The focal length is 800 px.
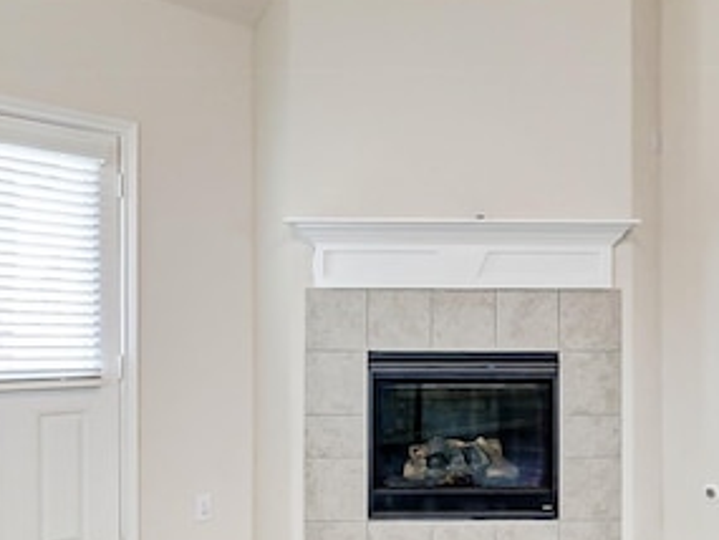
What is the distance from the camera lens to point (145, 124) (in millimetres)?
3613

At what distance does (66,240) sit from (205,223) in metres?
0.63

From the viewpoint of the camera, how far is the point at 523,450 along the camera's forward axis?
139 inches

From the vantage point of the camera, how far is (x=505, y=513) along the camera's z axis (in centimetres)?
344

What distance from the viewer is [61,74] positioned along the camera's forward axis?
341 centimetres

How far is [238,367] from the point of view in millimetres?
3821

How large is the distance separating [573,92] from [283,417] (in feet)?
6.33

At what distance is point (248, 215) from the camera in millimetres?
3907

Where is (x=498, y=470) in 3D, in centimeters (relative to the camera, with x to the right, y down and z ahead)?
(64, 92, 355)

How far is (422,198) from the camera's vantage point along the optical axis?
11.7 feet

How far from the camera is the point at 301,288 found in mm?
3600

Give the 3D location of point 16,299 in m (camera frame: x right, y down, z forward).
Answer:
(-1.29, 0.12, 3.21)

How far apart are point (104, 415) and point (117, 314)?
1.38 ft

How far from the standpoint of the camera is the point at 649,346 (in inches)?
139

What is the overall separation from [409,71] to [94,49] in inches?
51.2

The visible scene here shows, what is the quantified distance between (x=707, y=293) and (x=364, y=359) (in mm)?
1562

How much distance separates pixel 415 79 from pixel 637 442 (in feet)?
6.19

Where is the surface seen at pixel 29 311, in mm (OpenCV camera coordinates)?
(-1252, 172, 3232)
